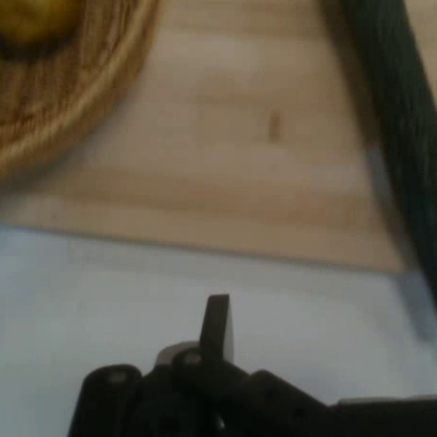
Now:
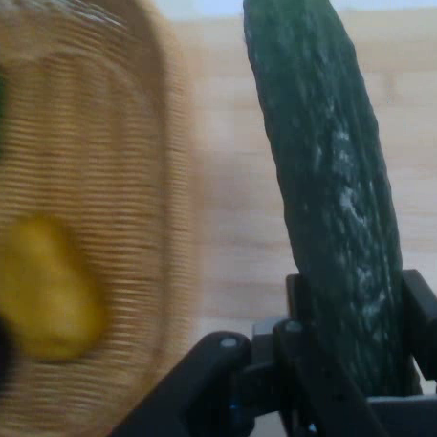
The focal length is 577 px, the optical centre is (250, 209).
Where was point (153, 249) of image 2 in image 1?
out of view
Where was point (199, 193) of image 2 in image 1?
out of view
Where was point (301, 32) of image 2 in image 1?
out of view
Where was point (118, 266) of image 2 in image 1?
out of view
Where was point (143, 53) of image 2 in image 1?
out of view
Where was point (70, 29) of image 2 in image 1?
out of view
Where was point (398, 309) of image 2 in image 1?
out of view
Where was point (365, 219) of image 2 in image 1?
out of view
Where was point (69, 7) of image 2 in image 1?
out of view
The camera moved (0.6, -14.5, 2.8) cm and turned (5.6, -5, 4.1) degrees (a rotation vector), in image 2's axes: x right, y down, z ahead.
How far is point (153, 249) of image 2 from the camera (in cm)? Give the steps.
Same point in image 1: out of view, so can't triangulate
Estimated depth ≈ 37.2 cm
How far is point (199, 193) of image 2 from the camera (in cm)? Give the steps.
Same point in image 1: out of view, so can't triangulate
Estimated depth ≈ 38.8 cm
